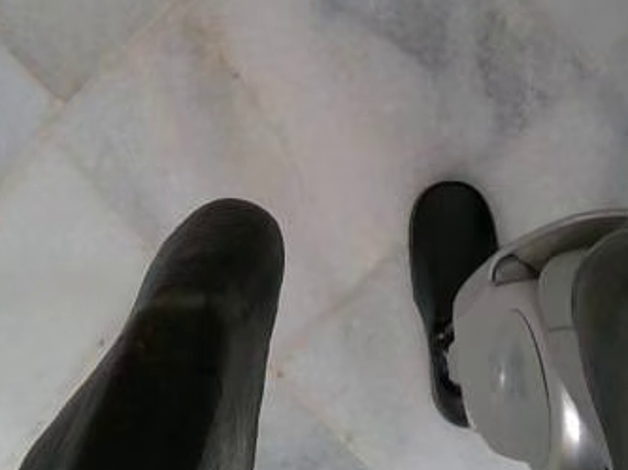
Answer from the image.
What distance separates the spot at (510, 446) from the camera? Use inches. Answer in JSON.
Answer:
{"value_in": 12.1}
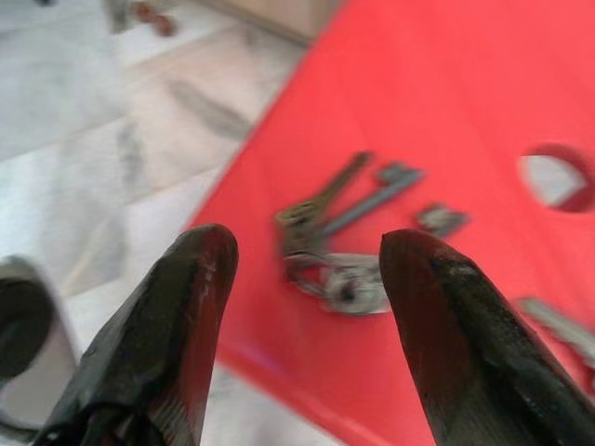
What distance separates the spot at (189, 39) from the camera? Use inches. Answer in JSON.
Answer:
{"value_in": 32.2}
